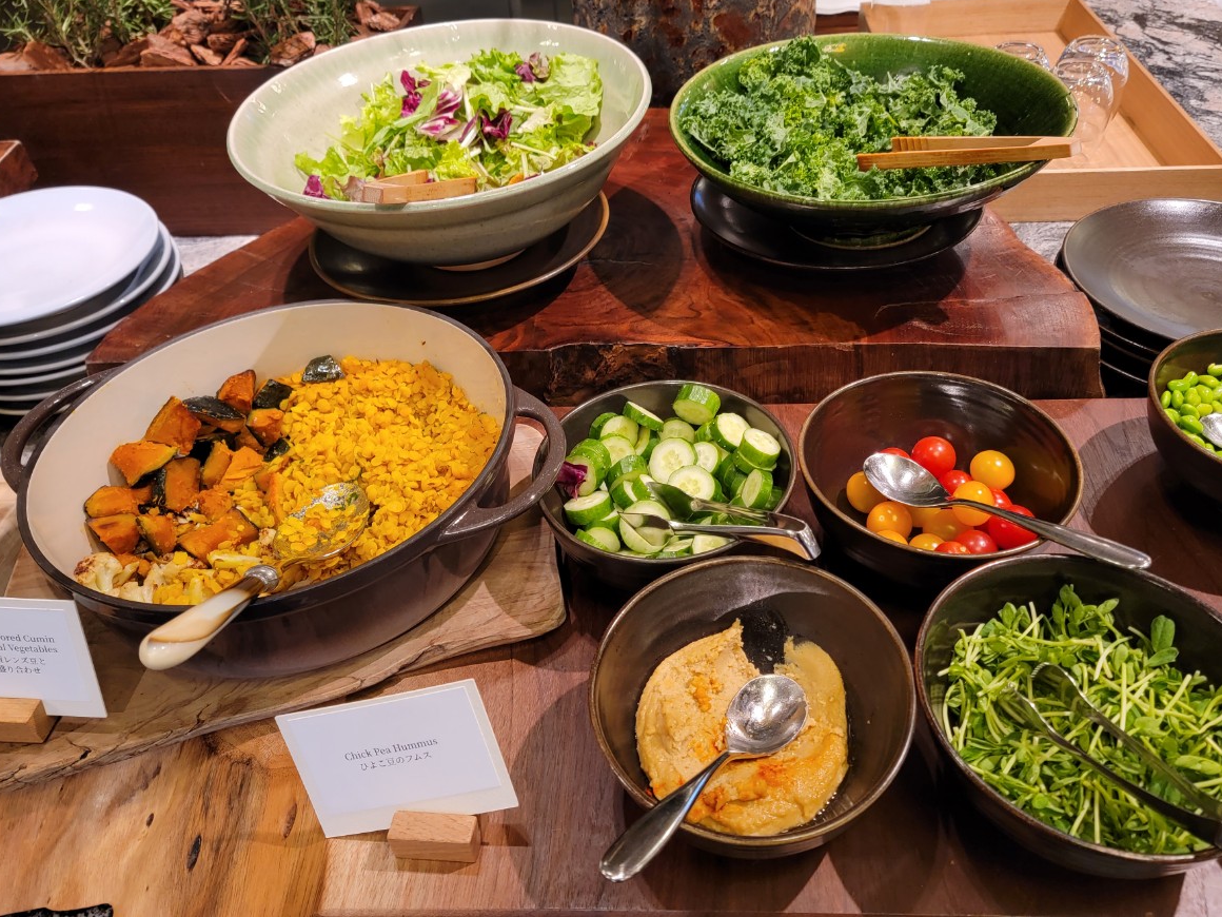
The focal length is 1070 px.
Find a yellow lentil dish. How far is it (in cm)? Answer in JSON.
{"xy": [275, 473], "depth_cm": 63.4}
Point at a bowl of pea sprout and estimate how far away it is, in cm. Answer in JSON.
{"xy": [1129, 687], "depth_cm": 53.9}
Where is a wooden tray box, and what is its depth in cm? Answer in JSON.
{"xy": [1126, 141], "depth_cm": 111.0}
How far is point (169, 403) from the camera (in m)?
0.661
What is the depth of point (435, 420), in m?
0.667
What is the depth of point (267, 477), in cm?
63.5
